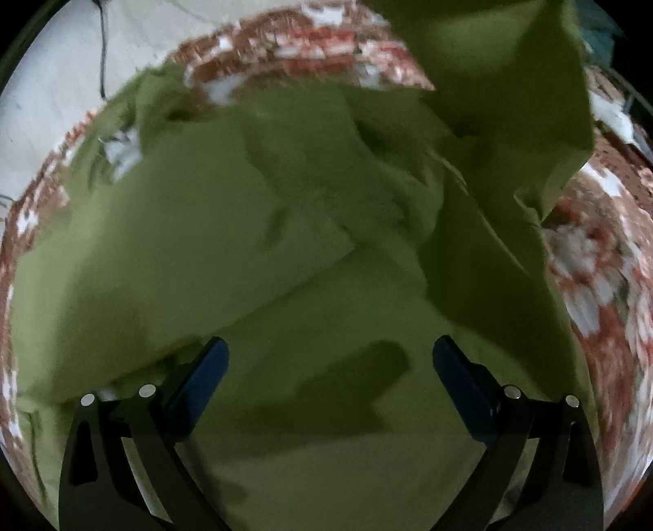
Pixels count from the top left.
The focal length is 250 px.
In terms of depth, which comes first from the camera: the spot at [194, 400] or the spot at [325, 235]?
spot at [194, 400]
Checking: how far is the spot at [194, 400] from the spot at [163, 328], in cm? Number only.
8.8
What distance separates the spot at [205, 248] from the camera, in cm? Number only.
15.4
